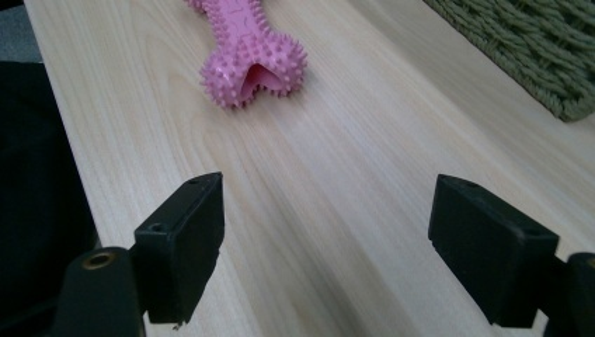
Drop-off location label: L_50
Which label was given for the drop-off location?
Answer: L_50
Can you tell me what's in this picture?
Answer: A spiky pink bone-shaped toy and the corner of a green woven item lie on a pale wood-grain surface, with black gripper fingers in the foreground.
need distance the spot at pixel (x=278, y=188) to the toy at (x=249, y=58)
(Unit: metres) Digits only.
Answer: 0.071
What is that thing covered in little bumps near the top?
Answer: A bone-shaped toy
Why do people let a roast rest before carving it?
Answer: Resting helps the meat hold on to its juices, so less runs out when it's cut.
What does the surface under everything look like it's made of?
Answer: It looks like light-coloured wood or a wood-effect laminate.
